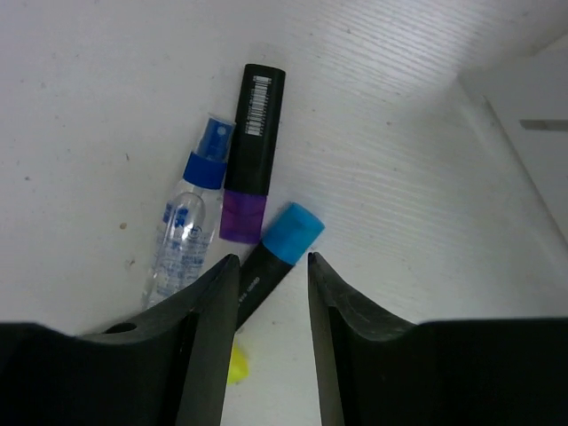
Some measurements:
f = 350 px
Operator: Compute the distance from the fingertips to the barcode label. Measure in centimeters. Just the number.
Robot: 9.8
